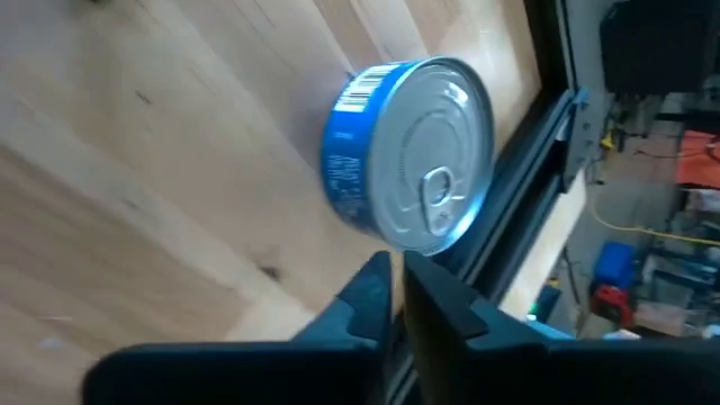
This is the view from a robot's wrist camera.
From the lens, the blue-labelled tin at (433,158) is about 15.9 cm away.
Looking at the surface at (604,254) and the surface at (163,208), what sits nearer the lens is the surface at (163,208).
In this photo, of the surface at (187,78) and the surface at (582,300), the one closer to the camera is the surface at (187,78).
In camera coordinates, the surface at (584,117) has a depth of 29.2 cm.
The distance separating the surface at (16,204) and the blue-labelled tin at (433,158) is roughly 13.8 cm.
